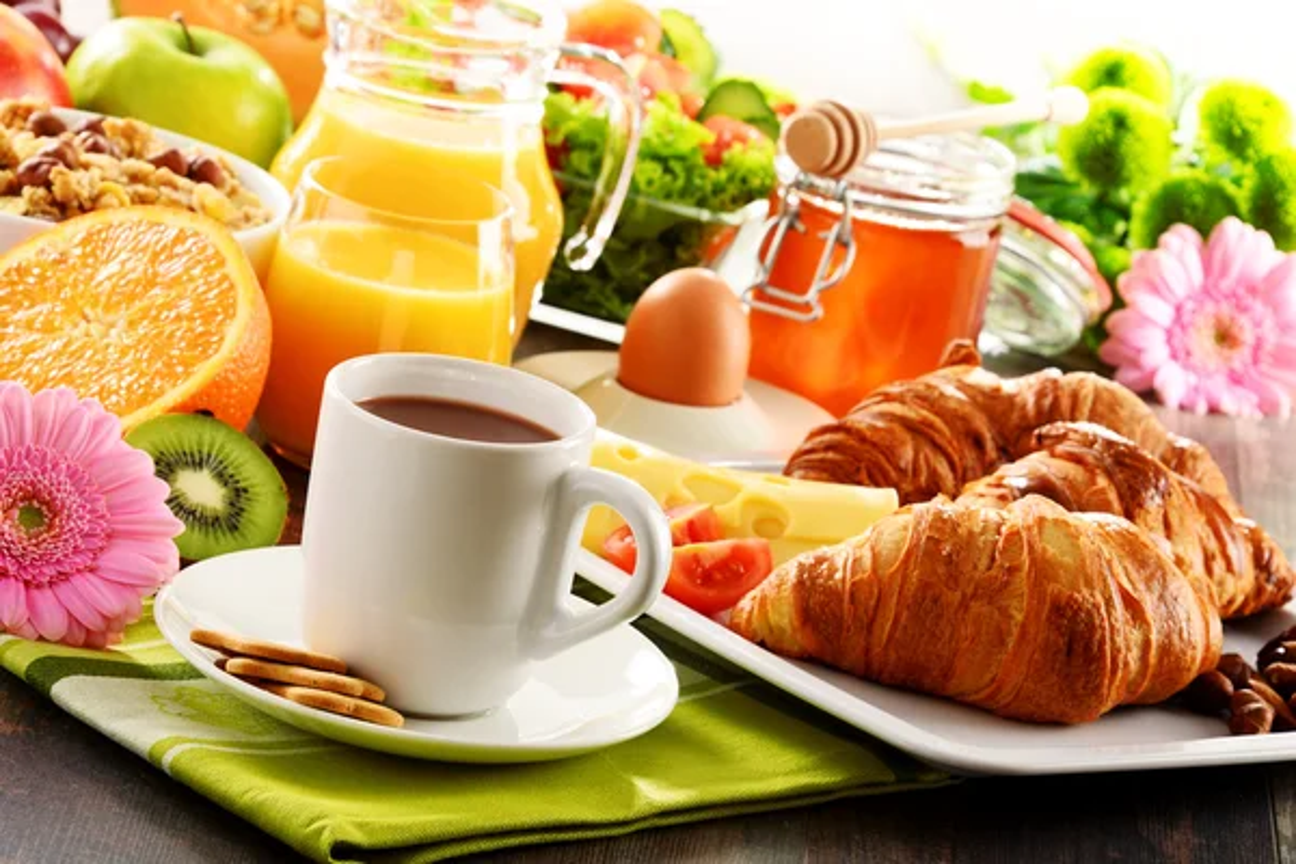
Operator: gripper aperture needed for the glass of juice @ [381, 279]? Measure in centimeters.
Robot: approx. 9.2 cm
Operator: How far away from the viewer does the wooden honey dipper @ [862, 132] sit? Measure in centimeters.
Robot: approx. 111.3 cm
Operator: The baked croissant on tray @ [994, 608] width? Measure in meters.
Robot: approx. 0.060 m
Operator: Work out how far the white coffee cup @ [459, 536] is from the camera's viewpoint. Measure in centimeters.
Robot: approx. 78.5 cm
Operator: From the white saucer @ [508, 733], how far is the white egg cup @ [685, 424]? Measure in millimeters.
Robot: approx. 303 mm
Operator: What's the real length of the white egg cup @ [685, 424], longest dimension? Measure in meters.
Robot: approx. 0.118 m
